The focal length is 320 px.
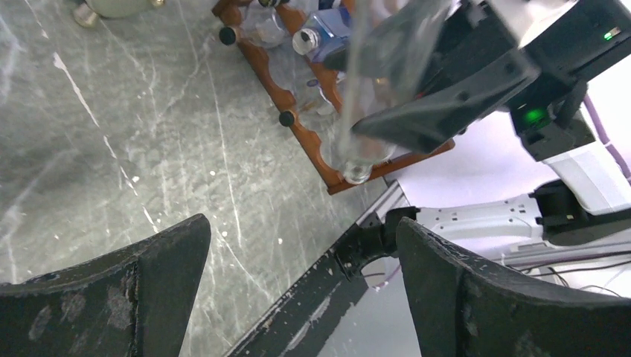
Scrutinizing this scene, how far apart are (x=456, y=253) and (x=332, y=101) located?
50.8cm

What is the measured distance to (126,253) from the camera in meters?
0.10

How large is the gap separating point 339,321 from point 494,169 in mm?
530

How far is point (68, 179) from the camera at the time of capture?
35.5 centimetres

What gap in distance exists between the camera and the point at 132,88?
0.44m

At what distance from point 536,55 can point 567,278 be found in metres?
0.72

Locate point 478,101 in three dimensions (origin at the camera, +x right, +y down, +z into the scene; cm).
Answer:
(11.6, -5.6, 22.6)

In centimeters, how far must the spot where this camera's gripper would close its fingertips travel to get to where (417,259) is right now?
5.6

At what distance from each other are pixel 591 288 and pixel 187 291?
0.95 m

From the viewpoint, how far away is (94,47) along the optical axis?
423mm

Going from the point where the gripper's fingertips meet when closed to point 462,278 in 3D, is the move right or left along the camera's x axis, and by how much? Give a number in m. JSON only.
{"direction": "right", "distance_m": 0.044}

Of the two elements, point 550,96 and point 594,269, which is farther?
point 594,269

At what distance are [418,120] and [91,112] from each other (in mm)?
389

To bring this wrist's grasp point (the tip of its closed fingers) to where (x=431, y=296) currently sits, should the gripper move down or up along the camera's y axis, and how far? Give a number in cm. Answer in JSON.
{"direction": "down", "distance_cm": 2.0}

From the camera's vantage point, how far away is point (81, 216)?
353mm

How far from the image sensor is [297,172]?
0.63 meters

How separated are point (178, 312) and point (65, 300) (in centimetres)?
5.6

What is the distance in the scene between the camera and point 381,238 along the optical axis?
0.64 m

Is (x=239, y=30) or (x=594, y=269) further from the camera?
(x=594, y=269)

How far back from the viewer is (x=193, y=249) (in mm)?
128

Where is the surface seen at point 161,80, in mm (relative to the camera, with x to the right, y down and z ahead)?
(-230, -150, 479)

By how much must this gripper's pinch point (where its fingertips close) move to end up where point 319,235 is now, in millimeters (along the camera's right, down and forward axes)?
(16, 89, 474)

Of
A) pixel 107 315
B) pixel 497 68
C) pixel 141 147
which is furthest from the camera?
pixel 141 147

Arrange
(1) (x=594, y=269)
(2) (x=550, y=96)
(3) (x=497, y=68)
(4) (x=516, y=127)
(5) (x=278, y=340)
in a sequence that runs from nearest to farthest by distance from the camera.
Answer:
(3) (x=497, y=68), (2) (x=550, y=96), (4) (x=516, y=127), (5) (x=278, y=340), (1) (x=594, y=269)

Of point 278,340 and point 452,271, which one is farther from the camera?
point 278,340

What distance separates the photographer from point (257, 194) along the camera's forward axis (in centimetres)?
54.3

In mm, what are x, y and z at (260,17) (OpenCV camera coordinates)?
(-108, -324, 634)
